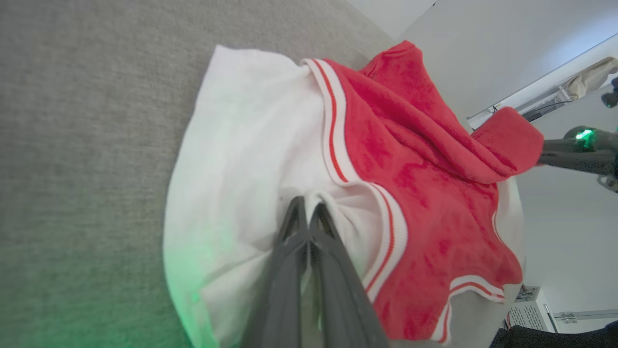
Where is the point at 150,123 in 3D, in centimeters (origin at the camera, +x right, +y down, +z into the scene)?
(-5.5, -1.5, 8.3)

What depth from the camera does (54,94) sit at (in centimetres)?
6.9

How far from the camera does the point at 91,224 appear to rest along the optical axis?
0.211 feet

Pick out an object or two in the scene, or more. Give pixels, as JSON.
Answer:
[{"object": "pale wall", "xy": [483, 48]}]

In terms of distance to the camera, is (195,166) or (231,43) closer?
(195,166)

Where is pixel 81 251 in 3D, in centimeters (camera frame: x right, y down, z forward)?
(-6.0, 2.3, 6.2)

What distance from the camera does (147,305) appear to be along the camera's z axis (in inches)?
2.64

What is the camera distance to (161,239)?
2.90 inches

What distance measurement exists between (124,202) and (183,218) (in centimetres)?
1.8

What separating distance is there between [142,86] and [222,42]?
0.05 metres

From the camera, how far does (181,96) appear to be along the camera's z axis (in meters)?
0.09

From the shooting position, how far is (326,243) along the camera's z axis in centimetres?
7.6

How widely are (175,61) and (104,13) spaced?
3.0cm

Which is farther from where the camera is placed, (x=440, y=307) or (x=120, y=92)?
(x=440, y=307)

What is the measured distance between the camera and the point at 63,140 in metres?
0.07

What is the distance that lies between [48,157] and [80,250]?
0.091ft

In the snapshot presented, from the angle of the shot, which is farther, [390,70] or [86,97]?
[390,70]

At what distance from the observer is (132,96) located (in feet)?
0.27
